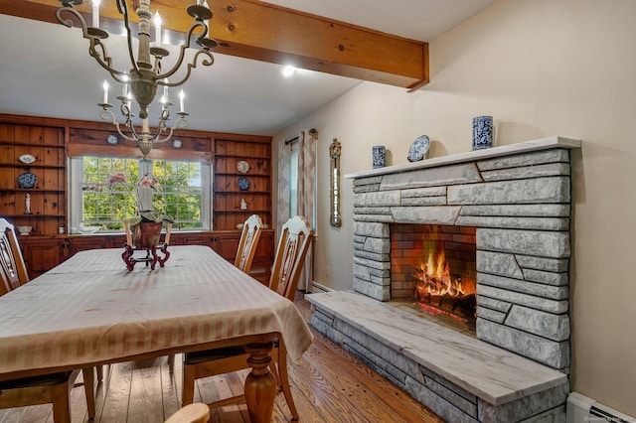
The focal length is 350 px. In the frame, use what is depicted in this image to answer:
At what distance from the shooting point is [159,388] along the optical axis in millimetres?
2238

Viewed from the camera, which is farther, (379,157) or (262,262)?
(262,262)

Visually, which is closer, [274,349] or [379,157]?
[274,349]

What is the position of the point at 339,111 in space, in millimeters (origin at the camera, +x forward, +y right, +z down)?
(4027, 247, -1153)

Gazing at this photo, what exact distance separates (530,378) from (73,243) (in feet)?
17.5

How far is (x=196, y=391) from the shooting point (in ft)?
7.33

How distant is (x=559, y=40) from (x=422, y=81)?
1019mm

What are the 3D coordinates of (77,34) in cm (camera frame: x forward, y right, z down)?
(251, -174, -128)

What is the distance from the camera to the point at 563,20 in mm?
1846

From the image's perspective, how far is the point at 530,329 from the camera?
1848 millimetres

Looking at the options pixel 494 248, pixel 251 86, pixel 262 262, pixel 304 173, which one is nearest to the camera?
pixel 494 248

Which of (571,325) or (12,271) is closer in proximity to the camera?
(571,325)

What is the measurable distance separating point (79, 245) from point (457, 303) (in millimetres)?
4809

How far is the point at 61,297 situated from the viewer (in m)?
1.37

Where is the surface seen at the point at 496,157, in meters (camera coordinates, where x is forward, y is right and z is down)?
(2.04, 1.04, -0.32)

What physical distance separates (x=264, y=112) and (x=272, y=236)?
85.5 inches

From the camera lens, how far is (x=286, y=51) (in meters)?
2.27

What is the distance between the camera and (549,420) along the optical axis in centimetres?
172

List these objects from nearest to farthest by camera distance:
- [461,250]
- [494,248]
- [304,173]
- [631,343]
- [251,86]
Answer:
[631,343] < [494,248] < [461,250] < [251,86] < [304,173]

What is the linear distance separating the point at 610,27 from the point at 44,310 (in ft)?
8.74

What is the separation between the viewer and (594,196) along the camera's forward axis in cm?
172

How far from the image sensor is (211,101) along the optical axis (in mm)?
4160

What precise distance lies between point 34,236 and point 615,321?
19.5 ft
